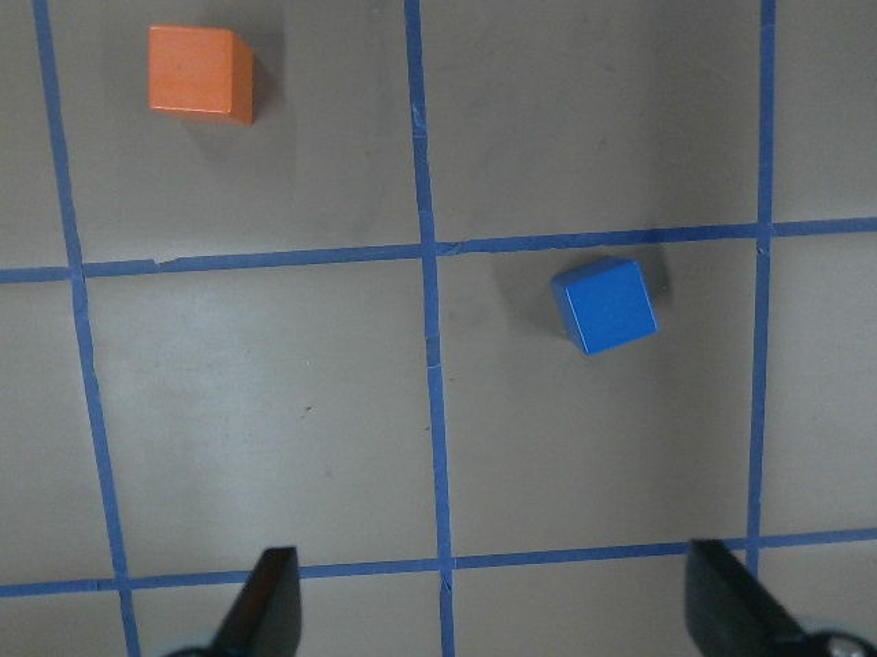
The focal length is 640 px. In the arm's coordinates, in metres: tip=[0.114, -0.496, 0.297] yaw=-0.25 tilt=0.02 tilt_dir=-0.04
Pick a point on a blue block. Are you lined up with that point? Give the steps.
Blue block: pixel (607, 314)
Going straight down, the gripper lands at: (449, 364)
Offset right in the picture ≈ 0.099 m
Offset up in the picture ≈ 0.039 m
Picture right, in the arm's axes = (cos(yaw), sin(yaw)) = (cos(-0.25), sin(-0.25)) = (0.969, -0.247)
Picture up, in the arm's axes = (-sin(yaw), cos(yaw)) = (0.247, 0.969)
Move = offset right · picture right + offset up · picture up = 0.099 · (0.969, -0.247) + 0.039 · (0.247, 0.969) = (0.106, 0.013) m
Target = tip + move = (0.114, -0.496) + (0.106, 0.013) = (0.220, -0.483) m
Length of the move = √(0.106² + 0.013²) = 0.107 m
Lined up (within 0.02 m)? 0.107 ≥ 0.02, so no
